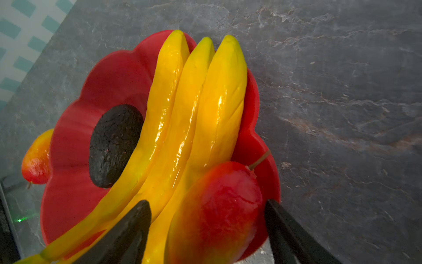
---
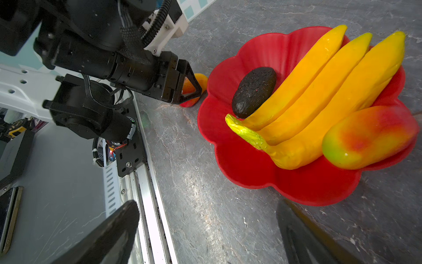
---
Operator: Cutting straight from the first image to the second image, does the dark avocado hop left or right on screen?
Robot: right
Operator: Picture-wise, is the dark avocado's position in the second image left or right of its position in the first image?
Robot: right
